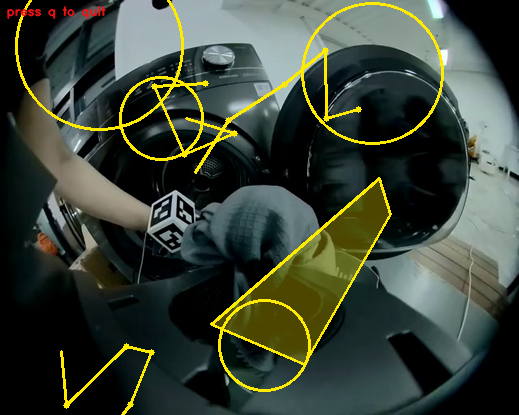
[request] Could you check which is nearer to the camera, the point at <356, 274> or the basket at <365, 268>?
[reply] The basket at <365, 268>
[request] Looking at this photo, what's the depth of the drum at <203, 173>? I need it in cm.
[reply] 64.8 cm
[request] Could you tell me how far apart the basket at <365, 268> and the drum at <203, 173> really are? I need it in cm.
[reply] 77.2 cm
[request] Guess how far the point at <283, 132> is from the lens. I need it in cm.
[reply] 18.8 cm
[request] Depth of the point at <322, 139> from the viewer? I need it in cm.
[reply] 15.2 cm
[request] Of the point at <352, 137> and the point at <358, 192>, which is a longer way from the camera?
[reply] The point at <358, 192>
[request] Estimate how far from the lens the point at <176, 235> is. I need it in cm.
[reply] 17.8 cm
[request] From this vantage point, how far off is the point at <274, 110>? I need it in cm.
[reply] 23.4 cm
